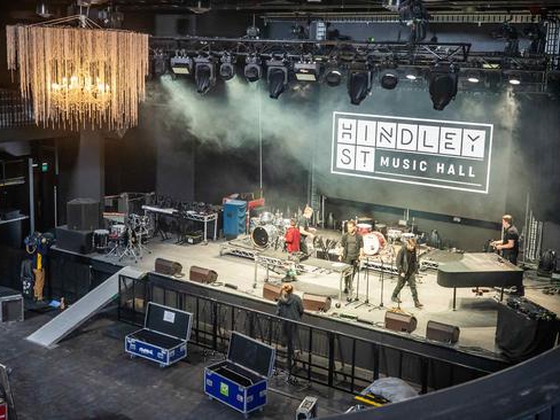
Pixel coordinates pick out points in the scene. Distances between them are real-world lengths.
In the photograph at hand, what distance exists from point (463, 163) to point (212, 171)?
6906mm

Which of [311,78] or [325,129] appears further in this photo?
[325,129]

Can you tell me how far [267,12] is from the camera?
18.6 metres

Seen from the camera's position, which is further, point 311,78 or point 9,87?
point 9,87

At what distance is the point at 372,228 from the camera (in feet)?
57.0

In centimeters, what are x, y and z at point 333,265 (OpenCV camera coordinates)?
(100, 105, 1412)

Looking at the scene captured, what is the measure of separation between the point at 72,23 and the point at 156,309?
7.53 meters

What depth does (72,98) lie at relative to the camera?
35.0 feet

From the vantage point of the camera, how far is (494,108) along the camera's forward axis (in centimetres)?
1609

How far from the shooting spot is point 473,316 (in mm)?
13323

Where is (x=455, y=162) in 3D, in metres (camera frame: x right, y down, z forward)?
(3.94, -1.07, 16.85)

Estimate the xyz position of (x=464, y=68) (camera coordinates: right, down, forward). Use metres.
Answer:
(3.50, -2.69, 14.21)

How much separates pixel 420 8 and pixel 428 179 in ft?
18.6

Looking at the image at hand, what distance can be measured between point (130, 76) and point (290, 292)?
420 centimetres

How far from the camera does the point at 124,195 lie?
63.6 feet

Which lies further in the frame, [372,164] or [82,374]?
[372,164]

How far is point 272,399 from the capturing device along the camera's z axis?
11.3 m

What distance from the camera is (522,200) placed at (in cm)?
1612

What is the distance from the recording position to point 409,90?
56.4ft

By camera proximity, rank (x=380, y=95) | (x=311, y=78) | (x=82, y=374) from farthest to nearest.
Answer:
(x=380, y=95) > (x=311, y=78) > (x=82, y=374)

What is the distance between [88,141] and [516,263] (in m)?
11.1

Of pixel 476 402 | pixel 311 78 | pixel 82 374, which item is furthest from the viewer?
pixel 311 78

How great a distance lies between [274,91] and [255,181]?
16.0 ft
